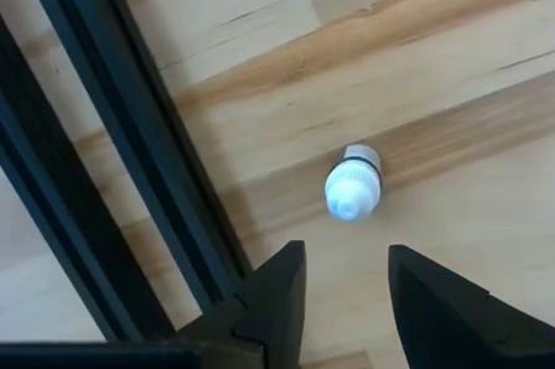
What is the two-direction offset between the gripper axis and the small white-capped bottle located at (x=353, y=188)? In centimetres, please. right by 0.3; up by 1.4
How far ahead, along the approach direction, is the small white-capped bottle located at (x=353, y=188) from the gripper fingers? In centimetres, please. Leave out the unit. 1.8
